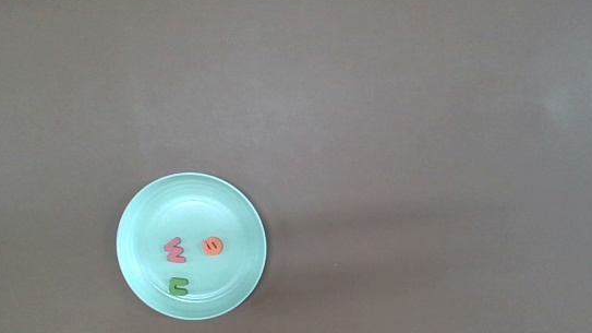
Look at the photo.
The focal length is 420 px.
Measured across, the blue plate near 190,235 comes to 19.7 centimetres.
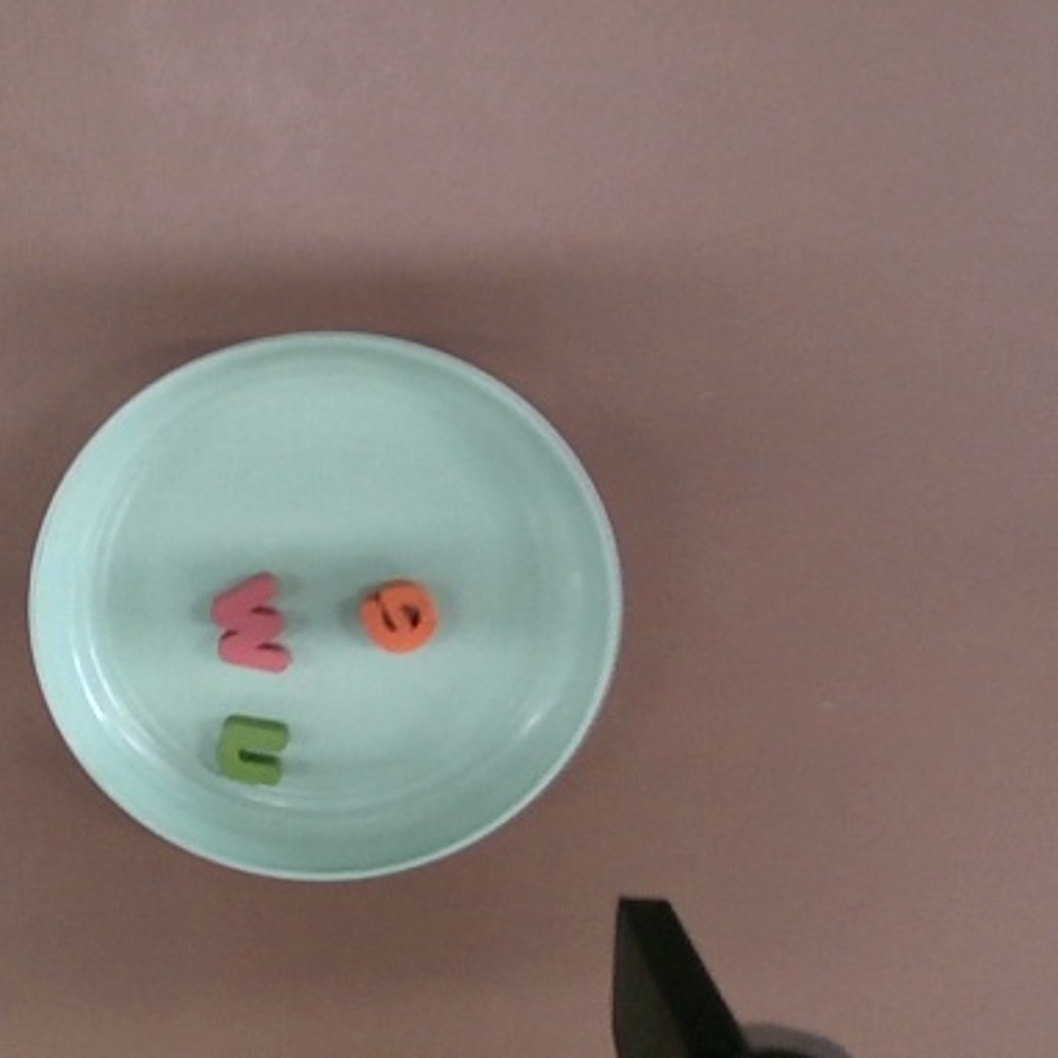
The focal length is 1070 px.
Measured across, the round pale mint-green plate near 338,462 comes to 19.7 centimetres.
